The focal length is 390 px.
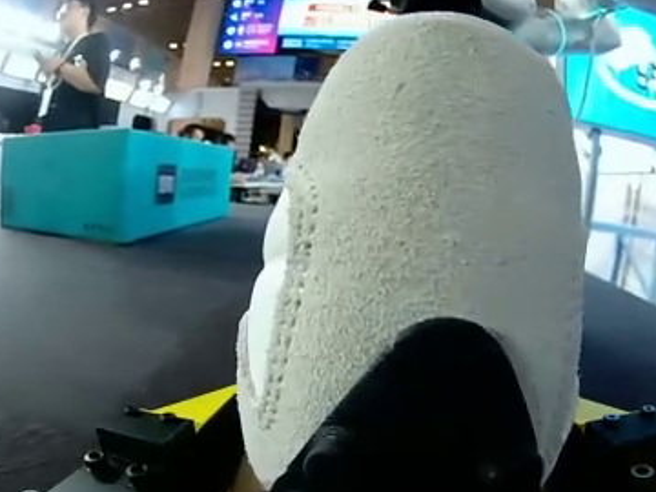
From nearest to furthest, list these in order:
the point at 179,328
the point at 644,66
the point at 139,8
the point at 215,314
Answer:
the point at 179,328, the point at 215,314, the point at 644,66, the point at 139,8

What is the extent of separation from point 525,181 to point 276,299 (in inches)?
1.79

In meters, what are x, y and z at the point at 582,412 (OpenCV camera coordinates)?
(0.061, 0.042, 0.074)

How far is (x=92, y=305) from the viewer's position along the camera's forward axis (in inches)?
9.45

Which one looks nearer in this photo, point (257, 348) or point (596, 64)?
point (257, 348)

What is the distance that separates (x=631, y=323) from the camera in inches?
10.64

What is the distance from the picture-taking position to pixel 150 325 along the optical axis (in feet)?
0.74

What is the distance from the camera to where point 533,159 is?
5.8 cm

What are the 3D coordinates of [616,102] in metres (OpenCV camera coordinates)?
(1.125, -0.588, 1.142)

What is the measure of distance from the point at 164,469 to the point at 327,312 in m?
0.05

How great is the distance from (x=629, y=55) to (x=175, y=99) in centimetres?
653.7

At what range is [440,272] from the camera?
0.182 ft

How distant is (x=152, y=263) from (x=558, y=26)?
717 mm

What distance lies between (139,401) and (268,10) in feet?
25.45

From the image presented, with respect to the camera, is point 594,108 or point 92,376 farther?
point 594,108

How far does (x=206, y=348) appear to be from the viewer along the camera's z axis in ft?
0.67

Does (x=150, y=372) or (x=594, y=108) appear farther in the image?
(x=594, y=108)

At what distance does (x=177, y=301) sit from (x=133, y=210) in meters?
0.23

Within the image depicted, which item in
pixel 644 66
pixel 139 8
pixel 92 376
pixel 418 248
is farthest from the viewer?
pixel 139 8

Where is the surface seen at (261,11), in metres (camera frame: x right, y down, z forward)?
(-1.445, -4.435, 6.361)

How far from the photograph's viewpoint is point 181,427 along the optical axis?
7.3cm

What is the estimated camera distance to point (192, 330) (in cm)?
22.6

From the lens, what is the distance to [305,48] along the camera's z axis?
6351 mm
